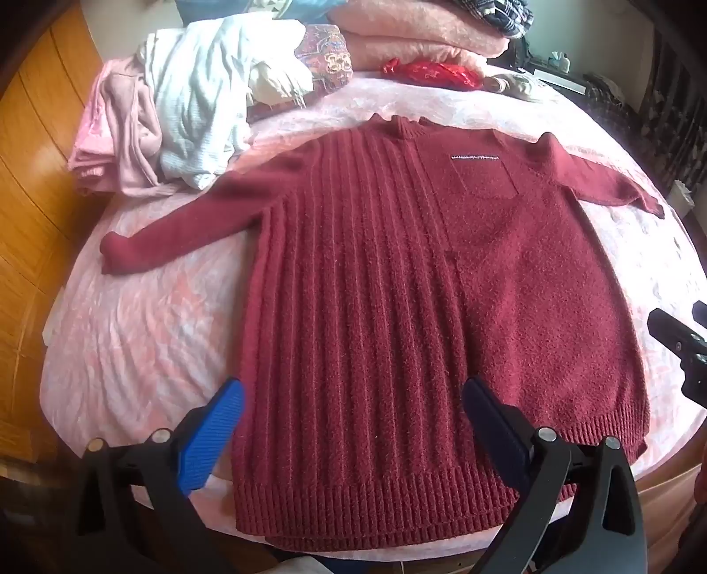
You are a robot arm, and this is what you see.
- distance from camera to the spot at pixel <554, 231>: 27.6 centimeters
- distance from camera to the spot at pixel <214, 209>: 37.5 centimeters
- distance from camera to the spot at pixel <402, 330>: 24.4 centimeters
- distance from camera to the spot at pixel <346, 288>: 27.0 centimeters
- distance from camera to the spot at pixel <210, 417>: 8.1 centimeters
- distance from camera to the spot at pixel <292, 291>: 27.6 centimeters
